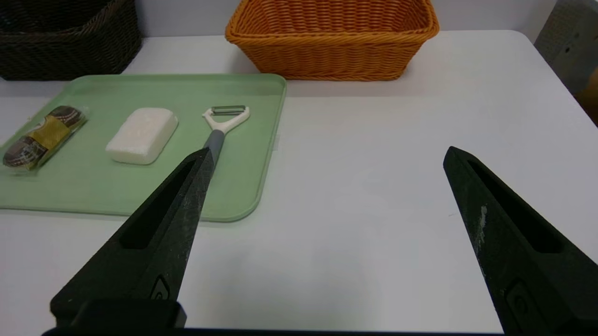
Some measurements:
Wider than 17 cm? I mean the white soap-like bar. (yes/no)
no
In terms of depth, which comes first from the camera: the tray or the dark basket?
tray
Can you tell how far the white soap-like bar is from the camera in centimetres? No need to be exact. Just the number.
37
